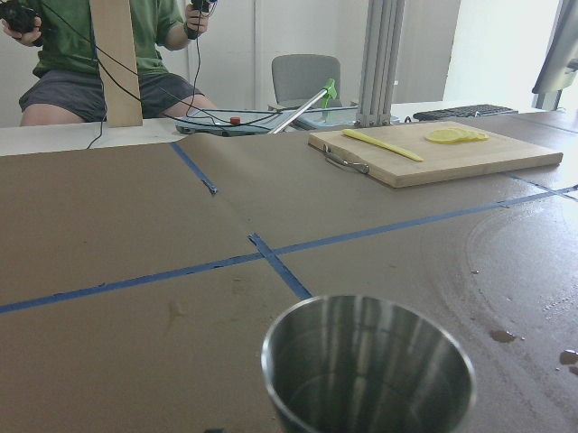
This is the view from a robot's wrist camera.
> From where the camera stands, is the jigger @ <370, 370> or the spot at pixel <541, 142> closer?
the jigger @ <370, 370>
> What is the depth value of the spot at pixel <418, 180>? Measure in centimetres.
53.7 centimetres
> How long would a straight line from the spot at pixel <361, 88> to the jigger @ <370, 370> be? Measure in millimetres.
700 millimetres
